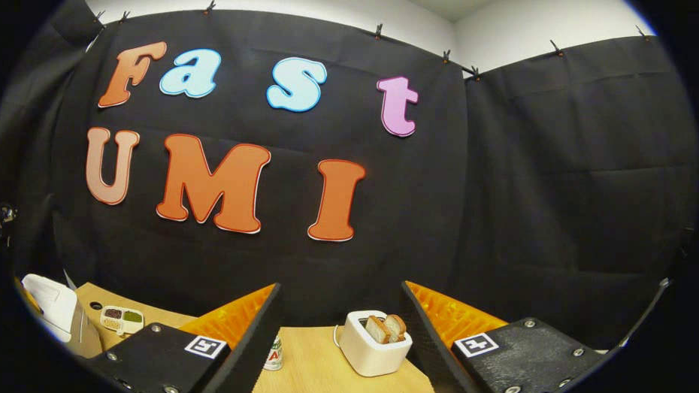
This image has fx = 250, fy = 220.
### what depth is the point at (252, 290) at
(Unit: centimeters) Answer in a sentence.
The depth of the point at (252, 290) is 68.8 cm.

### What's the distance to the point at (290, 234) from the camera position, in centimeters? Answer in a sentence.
The point at (290, 234) appears at a camera distance of 72.3 cm.

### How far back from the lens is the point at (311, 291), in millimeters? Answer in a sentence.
The depth of the point at (311, 291) is 749 mm.

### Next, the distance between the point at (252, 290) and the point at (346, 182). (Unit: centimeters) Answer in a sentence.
The straight-line distance between the point at (252, 290) and the point at (346, 182) is 51.0 cm.

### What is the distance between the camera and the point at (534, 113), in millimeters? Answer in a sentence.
The distance between the lens and the point at (534, 113) is 687 mm.

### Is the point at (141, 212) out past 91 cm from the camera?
No.

